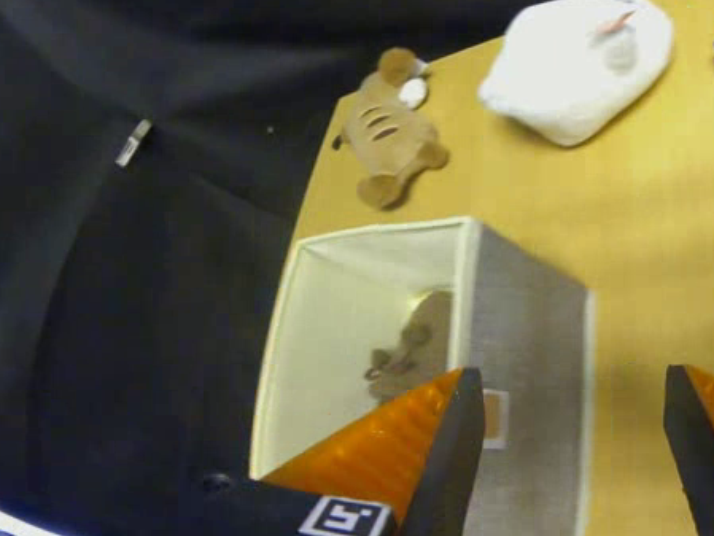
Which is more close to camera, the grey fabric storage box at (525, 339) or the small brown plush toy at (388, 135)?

I'd say the grey fabric storage box.

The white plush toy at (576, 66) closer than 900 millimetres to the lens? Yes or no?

Yes.

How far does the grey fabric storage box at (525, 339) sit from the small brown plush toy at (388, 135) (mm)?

roughly 389 millimetres

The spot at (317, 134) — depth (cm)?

About 112.0 centimetres.

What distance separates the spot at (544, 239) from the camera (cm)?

About 46.8 centimetres.

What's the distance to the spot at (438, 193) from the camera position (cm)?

Roughly 60.1 centimetres from the viewpoint.

